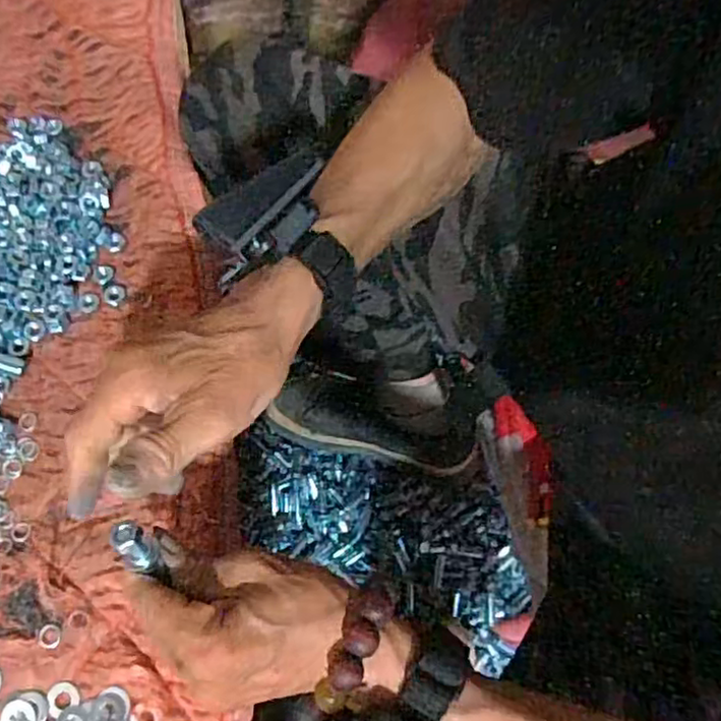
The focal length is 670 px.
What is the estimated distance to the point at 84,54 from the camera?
58.5cm

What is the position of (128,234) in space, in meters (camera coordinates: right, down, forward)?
(-0.187, -0.099, 0.518)

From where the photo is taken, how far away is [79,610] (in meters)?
0.39

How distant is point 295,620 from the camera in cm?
31.3

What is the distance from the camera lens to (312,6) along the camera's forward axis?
4.011 feet

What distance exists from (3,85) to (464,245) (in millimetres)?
417

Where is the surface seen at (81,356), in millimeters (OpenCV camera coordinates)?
(-208, -2, 468)

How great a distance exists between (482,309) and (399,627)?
0.30m

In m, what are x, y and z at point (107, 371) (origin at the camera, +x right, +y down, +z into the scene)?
(-0.121, 0.006, 0.302)

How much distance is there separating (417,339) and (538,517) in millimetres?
208

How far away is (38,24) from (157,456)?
496mm

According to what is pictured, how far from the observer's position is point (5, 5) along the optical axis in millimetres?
595

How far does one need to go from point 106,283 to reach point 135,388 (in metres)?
0.22

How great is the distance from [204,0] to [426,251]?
916 millimetres

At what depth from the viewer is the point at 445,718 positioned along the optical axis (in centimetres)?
31.3

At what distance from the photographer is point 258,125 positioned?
54.2cm

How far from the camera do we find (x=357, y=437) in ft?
2.65

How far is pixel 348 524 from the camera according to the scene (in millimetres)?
821
